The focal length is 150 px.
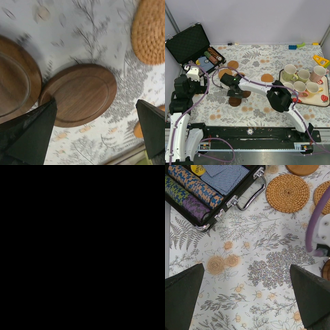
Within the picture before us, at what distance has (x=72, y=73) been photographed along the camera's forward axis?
139mm

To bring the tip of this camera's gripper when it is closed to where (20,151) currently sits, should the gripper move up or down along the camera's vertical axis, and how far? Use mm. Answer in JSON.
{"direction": "down", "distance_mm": 18}

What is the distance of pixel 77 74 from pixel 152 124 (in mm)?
77

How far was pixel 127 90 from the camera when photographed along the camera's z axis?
19.6 cm

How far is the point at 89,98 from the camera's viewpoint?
0.164m

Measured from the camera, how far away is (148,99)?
232 millimetres

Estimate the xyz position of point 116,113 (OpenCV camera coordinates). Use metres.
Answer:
(0.051, 0.046, 0.220)

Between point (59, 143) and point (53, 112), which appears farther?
point (59, 143)

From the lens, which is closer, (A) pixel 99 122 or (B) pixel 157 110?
(B) pixel 157 110

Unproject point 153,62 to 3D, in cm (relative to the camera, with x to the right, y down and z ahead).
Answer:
(8.5, -2.3, 17.2)

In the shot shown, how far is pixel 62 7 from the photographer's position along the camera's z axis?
4.26 inches

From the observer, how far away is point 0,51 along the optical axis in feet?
0.350

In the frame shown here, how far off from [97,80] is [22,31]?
0.263 ft

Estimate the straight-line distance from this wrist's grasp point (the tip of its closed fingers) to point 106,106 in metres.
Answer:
0.038

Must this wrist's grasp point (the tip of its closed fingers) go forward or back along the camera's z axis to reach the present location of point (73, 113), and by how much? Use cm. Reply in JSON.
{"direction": "forward", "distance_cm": 2.0}

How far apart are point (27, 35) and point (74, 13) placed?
0.125 feet

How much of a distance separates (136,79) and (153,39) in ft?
0.188

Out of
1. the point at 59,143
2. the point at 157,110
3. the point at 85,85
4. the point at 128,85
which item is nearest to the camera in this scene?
the point at 157,110

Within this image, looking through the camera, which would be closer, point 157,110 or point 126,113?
point 157,110

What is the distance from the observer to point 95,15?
0.119m

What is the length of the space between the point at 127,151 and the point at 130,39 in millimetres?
290

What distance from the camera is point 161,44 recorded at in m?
0.157

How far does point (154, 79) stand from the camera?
0.204 m

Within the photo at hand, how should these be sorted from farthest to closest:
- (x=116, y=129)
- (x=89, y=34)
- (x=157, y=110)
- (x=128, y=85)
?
(x=116, y=129)
(x=128, y=85)
(x=89, y=34)
(x=157, y=110)

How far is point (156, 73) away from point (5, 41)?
0.587ft

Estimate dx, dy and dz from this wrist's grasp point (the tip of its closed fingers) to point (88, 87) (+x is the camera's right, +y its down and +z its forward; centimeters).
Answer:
(-0.7, -1.4, 0.6)

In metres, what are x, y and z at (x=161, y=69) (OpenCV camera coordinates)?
(0.108, -0.018, 0.195)
